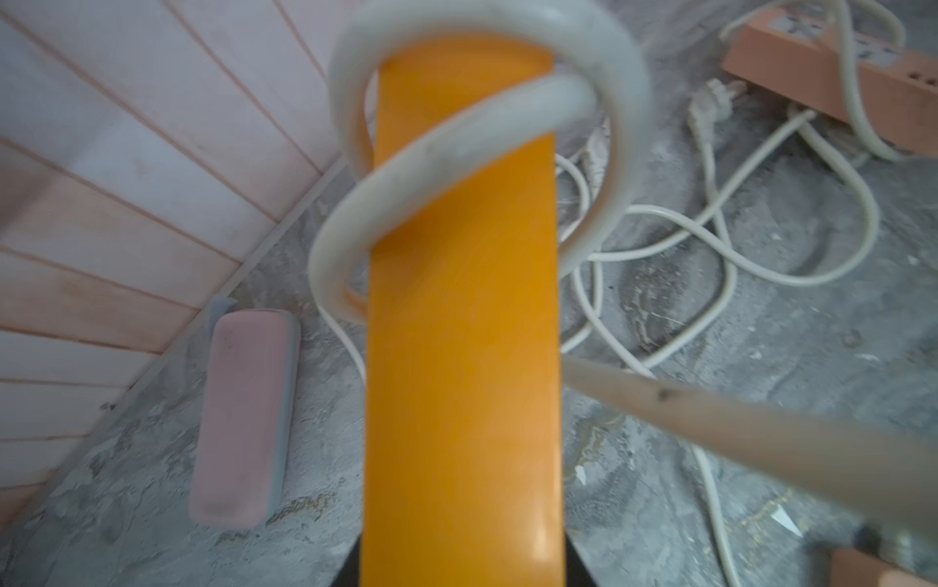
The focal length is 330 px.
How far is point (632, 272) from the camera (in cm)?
27.6
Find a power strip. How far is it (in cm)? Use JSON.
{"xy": [783, 52], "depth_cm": 24.7}
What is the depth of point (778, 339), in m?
0.244
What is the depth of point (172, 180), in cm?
28.2
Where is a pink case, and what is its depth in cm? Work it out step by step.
Location: (255, 341)
Opposite edges: (203, 412), (289, 424)
Size in pixels = √((289 - 203)² + (424 - 412)²) = 87 px
Physical size ≈ 7.1 cm
Depth = focal length × physical size / size in pixels = 330 × 7.1 / 87 = 26.9 cm
